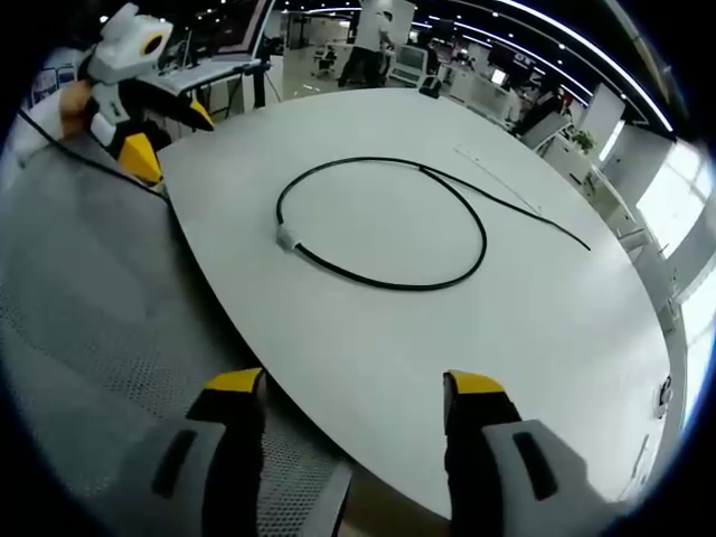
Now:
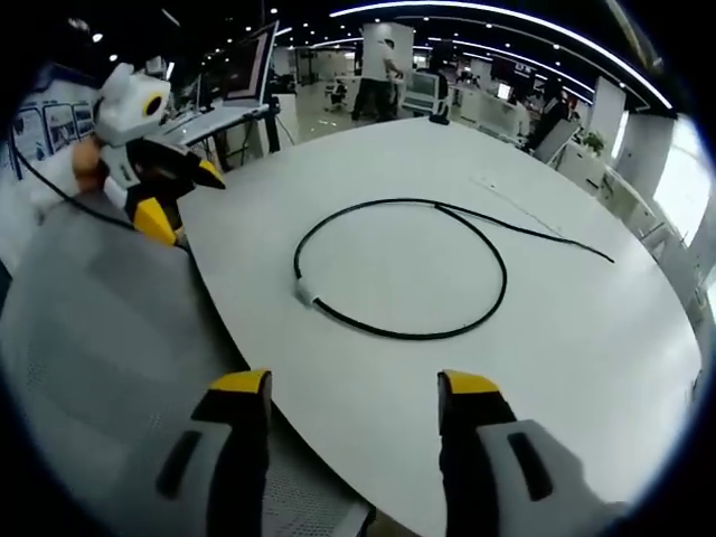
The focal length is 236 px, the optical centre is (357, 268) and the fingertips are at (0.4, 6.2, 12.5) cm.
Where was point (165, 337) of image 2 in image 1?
[139, 283]
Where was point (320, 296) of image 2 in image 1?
[301, 241]
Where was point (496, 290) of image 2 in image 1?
[476, 251]
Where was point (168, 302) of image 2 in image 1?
[144, 248]
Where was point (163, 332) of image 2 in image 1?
[138, 278]
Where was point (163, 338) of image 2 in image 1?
[138, 284]
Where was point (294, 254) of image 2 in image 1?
[277, 201]
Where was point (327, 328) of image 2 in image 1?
[307, 272]
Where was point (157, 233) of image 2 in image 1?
[142, 166]
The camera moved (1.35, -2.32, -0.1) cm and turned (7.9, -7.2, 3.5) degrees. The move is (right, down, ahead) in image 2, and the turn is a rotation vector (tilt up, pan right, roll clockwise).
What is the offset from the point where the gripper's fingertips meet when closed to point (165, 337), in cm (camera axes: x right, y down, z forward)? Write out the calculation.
Match in image 1: (139, 283)
Lens distortion: too large to triangulate
Estimated depth ≈ 17.4 cm
Right of the camera ≈ -19.9 cm
Down from the camera ≈ 7.1 cm
From the fingertips = (right, down, depth) − fingertips = (-19.9, 7.1, 17.4) − (0.4, 6.2, 12.5) = (-20.3, 0.9, 4.9) cm
Between the fingers? no
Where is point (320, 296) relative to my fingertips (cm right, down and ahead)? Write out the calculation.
Match in image 1: (301, 241)
Lens distortion: small
With the camera's turn undone = (301, 241) rotated by (-7.9, 7.2, -3.5) degrees = (331, 276)
Disparity in y = 276 − 296 = -20 px
Pixels from centre = 276 − 268 = 8 px
Depth = (focal length × move down − pixels from centre × move ahead) ÷ disparity = (236 × (-2.32) − 8 × (-0.1)) ÷ (-20) = (-547.52 − (-0.8)) ÷ (-20) = -546.72 ÷ (-20) = 27.3 cm
Right of the camera ≈ -4.5 cm
Down from the camera ≈ 3.3 cm
From the fingertips = (right, down, depth) − fingertips = (-4.5, 3.3, 27.3) − (0.4, 6.2, 12.5) = (-4.9, -2.9, 14.8) cm
Between the fingers? no
